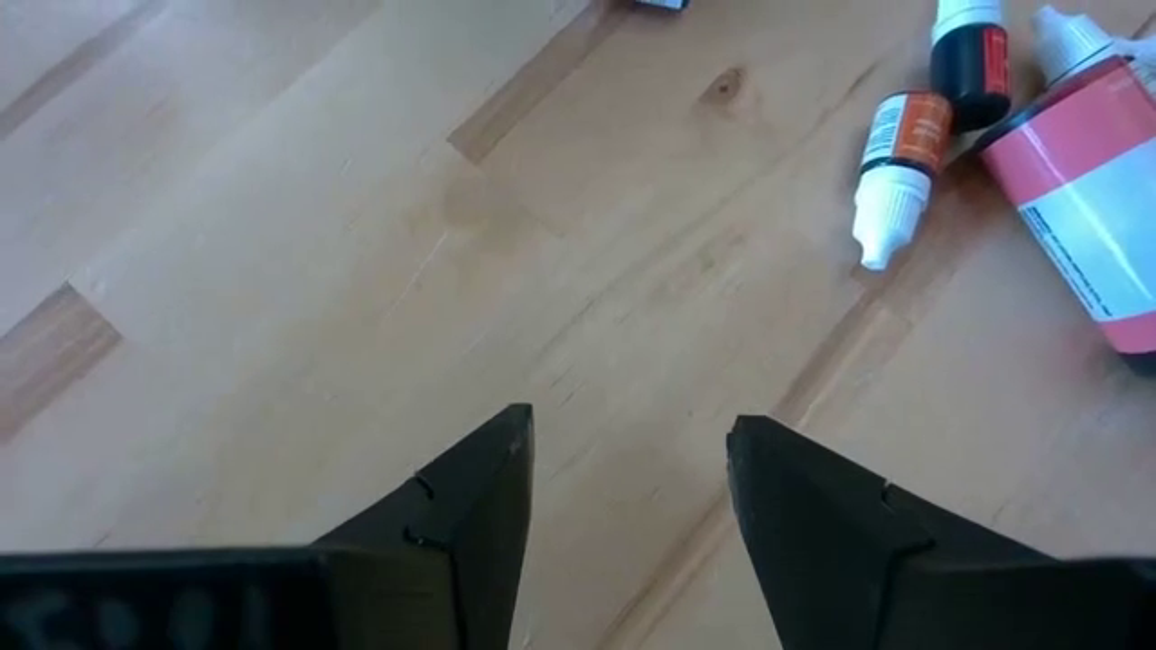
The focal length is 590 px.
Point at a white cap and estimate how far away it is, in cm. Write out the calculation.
Position in the image: (893, 192)
Endpoints: (868, 268), (901, 167)
Size in the image = √((901 − 868)² + (268 − 167)²) = 106 px
Physical size ≈ 2.7 cm
Distance from the camera = focal length × physical size / size in the image = 590 × 2.7 / 106 = 15.0 cm
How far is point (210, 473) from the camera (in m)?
0.145
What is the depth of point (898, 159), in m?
0.151
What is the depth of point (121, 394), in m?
0.147
